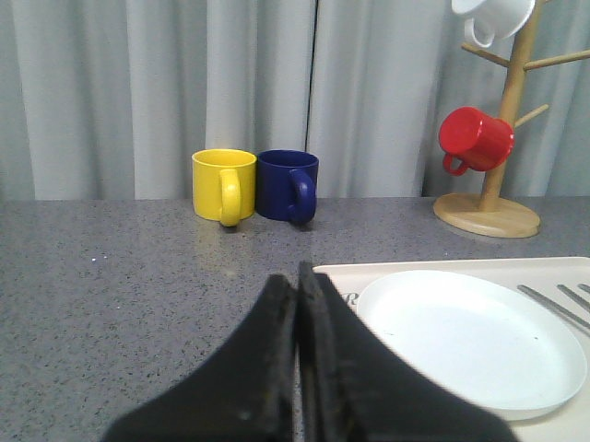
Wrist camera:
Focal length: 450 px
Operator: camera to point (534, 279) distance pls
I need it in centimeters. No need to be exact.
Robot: The depth is 51 centimeters.
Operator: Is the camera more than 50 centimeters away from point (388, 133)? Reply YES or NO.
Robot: YES
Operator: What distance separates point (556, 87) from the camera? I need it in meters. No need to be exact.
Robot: It's roughly 0.72 meters from the lens.
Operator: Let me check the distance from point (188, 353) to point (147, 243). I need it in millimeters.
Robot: Somewhere around 212 millimeters.
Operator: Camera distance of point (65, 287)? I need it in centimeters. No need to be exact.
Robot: I'd say 45 centimeters.
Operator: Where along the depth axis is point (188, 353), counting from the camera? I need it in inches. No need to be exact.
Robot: Roughly 15 inches.
